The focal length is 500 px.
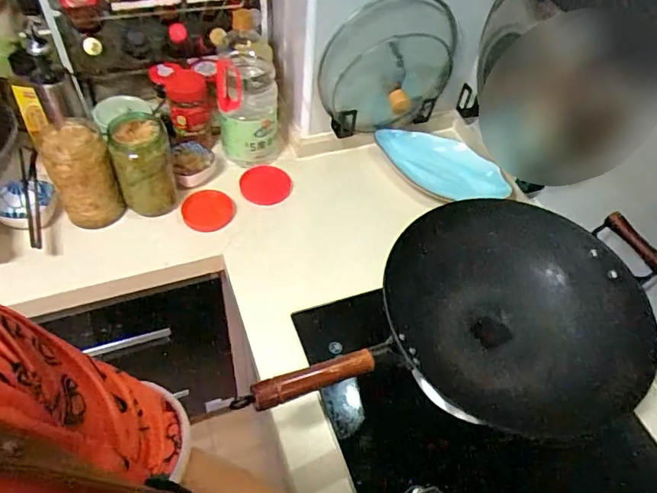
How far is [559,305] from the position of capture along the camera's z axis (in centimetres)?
75.1

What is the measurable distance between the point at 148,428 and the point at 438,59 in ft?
2.67

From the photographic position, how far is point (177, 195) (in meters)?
0.93

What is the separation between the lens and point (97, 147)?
80.9 centimetres

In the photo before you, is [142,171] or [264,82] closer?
[142,171]

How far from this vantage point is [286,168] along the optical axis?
102.0 centimetres

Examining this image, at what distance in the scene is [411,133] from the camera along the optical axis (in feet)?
3.40

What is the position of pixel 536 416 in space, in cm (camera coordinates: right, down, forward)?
(29.3, 23.9, 70.0)

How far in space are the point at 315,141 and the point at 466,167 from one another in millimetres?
313

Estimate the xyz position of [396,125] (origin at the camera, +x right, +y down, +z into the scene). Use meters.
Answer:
(0.145, -0.256, 1.055)

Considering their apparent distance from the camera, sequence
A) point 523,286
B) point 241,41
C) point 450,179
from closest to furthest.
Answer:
point 523,286
point 241,41
point 450,179

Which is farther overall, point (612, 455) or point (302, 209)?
point (302, 209)

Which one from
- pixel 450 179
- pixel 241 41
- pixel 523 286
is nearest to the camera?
pixel 523 286

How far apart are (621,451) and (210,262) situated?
0.68 m

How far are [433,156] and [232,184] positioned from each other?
1.344ft

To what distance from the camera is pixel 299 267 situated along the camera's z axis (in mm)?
958

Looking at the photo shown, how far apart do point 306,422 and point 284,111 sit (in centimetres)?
61.6

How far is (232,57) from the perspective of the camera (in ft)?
2.95

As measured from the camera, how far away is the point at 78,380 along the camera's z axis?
31.8 cm

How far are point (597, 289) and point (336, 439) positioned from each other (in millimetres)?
439

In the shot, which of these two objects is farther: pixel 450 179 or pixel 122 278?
pixel 450 179

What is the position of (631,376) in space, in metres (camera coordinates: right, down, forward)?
(0.417, 0.179, 0.685)

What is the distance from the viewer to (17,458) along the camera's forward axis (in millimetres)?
242
